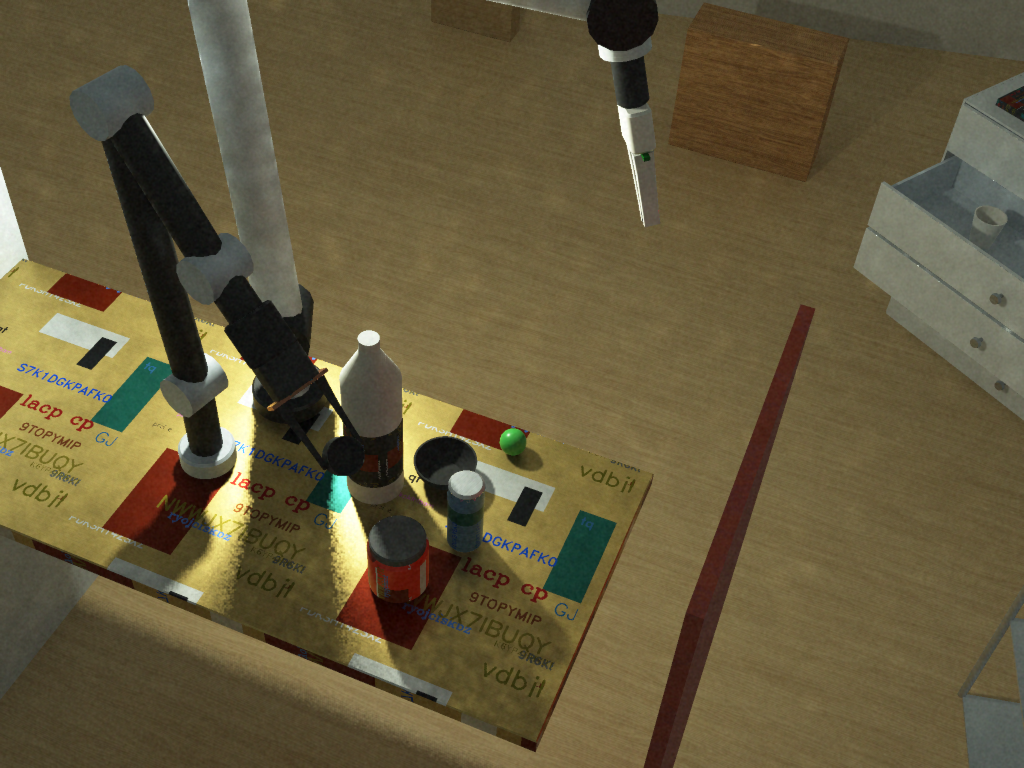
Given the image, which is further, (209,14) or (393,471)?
(393,471)

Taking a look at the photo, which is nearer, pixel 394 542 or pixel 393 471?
pixel 394 542

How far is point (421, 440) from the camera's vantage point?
77.77 inches

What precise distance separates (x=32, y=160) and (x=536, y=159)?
5.240 feet

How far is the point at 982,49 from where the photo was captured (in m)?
4.599

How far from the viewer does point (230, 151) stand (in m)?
1.630

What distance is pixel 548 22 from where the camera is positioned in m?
4.626

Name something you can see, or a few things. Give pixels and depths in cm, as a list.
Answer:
- can [465, 511]: 175.2 cm
- jar [398, 559]: 169.1 cm

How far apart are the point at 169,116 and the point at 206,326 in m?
2.201

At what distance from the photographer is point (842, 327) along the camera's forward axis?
3547 millimetres

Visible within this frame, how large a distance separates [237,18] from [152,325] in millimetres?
769

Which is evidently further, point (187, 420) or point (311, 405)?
point (311, 405)

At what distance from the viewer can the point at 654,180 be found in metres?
1.731

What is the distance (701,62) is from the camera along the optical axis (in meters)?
3.870

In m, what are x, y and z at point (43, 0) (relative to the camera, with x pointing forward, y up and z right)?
(4.555, 1.414, -1.727)

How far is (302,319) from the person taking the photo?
73.62 inches

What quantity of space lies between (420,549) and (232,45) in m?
0.705

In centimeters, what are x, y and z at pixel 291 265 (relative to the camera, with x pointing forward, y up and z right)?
(180.3, 17.3, -32.2)
